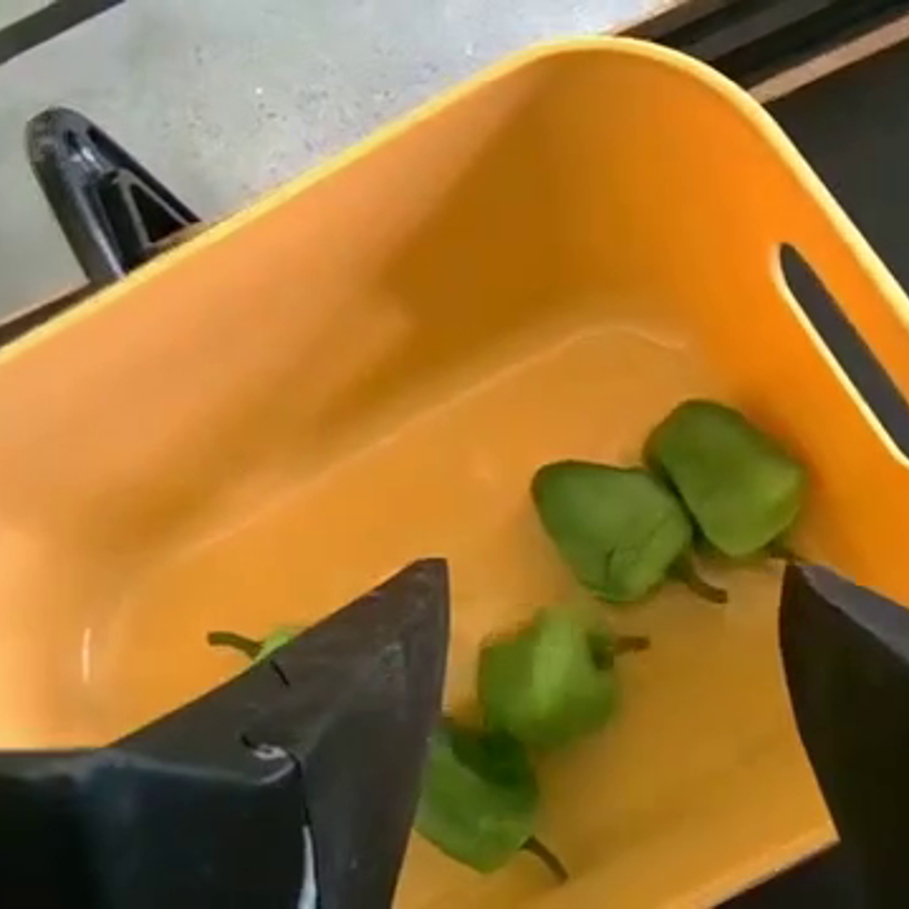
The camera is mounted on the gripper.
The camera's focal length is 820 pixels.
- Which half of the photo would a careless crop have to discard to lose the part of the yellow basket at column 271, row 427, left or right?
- left
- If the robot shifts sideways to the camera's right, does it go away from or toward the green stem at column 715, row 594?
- toward
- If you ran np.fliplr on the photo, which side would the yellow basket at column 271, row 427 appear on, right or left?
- right
